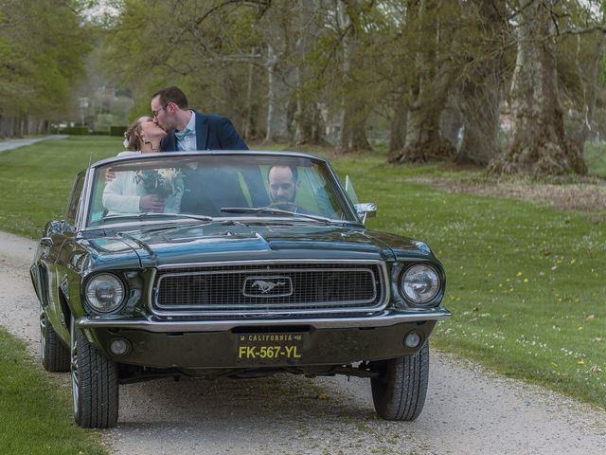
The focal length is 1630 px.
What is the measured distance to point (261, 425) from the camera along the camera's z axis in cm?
919

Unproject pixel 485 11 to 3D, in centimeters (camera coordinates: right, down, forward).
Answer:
(493, -583, 4410)

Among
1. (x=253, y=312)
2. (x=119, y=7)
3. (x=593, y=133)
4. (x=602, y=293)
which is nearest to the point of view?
(x=253, y=312)

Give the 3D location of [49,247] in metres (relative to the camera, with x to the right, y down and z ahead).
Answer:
(-1.67, 0.13, 10.72)

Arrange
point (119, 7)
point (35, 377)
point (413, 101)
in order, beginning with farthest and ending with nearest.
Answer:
point (119, 7) > point (413, 101) > point (35, 377)

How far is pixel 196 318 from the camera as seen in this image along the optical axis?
329 inches

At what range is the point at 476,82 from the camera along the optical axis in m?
51.0

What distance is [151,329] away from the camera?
325 inches

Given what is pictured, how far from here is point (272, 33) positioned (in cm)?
6450

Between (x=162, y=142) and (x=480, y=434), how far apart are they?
172 inches

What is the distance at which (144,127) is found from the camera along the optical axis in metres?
13.3

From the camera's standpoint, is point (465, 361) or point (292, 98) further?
point (292, 98)

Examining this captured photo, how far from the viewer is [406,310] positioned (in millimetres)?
8776

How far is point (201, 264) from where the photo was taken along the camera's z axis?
329 inches

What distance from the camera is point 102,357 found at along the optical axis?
8618mm

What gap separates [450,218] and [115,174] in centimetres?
2172

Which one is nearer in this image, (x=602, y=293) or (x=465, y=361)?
(x=465, y=361)

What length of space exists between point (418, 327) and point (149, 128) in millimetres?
4975

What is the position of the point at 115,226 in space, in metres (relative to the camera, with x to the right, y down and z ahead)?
(-1.14, -0.01, 9.92)

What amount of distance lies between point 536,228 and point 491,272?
7545mm

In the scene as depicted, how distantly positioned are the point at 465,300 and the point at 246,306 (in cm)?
973

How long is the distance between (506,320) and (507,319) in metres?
0.12

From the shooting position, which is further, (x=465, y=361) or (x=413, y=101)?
(x=413, y=101)
